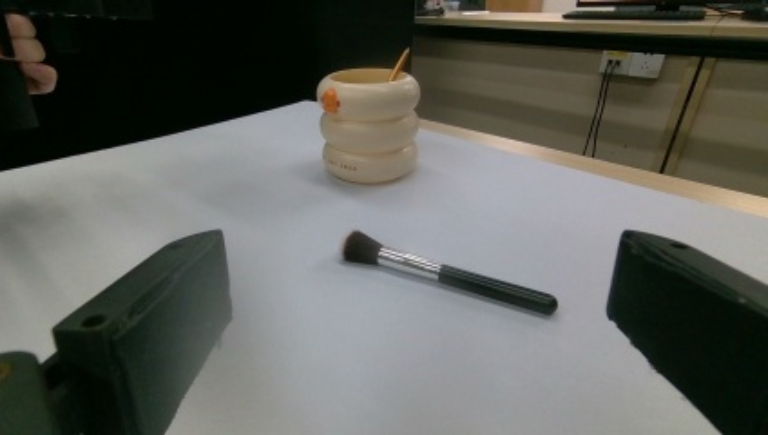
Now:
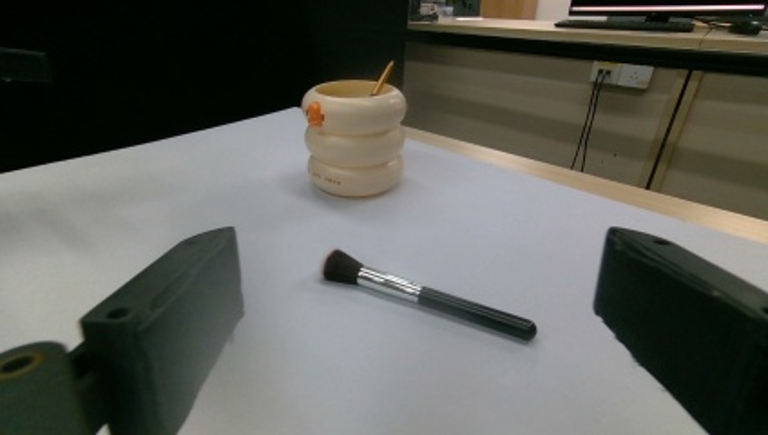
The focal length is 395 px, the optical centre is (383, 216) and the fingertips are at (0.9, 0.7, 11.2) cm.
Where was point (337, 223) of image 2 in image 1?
[354, 208]
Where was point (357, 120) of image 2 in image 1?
[373, 106]
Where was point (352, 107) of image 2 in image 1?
[367, 93]
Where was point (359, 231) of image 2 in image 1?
[376, 214]
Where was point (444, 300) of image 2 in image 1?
[463, 277]
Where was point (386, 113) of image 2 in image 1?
[401, 98]
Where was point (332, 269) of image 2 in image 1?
[352, 249]
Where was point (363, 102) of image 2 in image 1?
[378, 88]
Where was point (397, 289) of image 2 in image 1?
[417, 267]
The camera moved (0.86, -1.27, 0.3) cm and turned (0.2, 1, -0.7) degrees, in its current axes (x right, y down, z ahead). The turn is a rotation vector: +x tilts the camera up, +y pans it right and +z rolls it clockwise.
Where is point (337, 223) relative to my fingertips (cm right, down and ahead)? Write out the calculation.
Match in image 1: (354, 208)
Lens distortion: small
Corrected for the turn = (354, 208) rotated by (-0.2, -1, 0.7) degrees = (347, 209)
Disparity in y = 209 - 223 = -14 px
Pixels from centre = 209 - 216 = -7 px
Depth = (focal length · move down - pixels from centre · move ahead) / disparity = (395 · (-1.27) - (-7) · 0.3) / (-14) = (-501.65 - (-2.1)) / (-14) = -499.55 / (-14) = 35.7 cm
Right of the camera = (x - centre x) · depth / focal length = (337 - 383) · 35.7 / 395 = -4.2 cm
Down from the camera = (y - centre y) · depth / focal length = (223 - 216) · 35.7 / 395 = 0.6 cm
From the fingertips = (right, down, depth) - fingertips = (-4.2, 0.6, 35.7) - (0.9, 0.7, 11.2) = (-5.1, -0.1, 24.5) cm
Between the fingers? no
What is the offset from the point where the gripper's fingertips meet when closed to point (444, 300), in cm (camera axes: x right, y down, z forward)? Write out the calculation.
Match in image 1: (463, 277)
Lens distortion: small
Corrected for the turn = (463, 277) rotated by (-0.2, -1, 0.7) degrees = (455, 279)
Disparity in y = 279 - 300 = -21 px
Pixels from centre = 279 - 216 = 63 px
Depth = (focal length · move down - pixels from centre · move ahead) / disparity = (395 · (-1.27) - 63 · 0.3) / (-21) = (-501.65 - 18.9) / (-21) = -520.55 / (-21) = 24.8 cm
Right of the camera = (x - centre x) · depth / focal length = (444 - 383) · 24.8 / 395 = 3.8 cm
Down from the camera = (y - centre y) · depth / focal length = (300 - 216) · 24.8 / 395 = 5.3 cm
From the fingertips = (right, down, depth) - fingertips = (3.8, 5.3, 24.8) - (0.9, 0.7, 11.2) = (2.9, 4.6, 13.6) cm
Between the fingers? no
